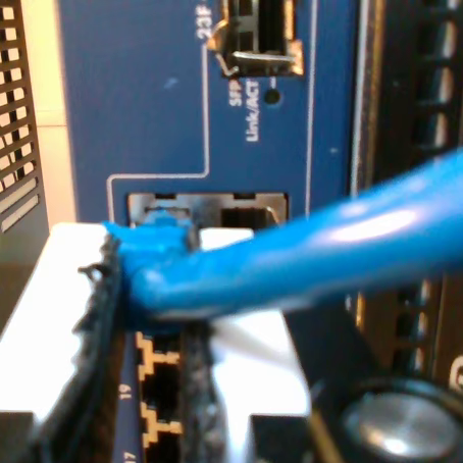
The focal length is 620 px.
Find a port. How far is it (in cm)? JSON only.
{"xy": [255, 43], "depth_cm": 9.3}
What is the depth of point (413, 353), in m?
0.098
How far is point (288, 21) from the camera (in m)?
0.092
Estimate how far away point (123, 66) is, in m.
0.097
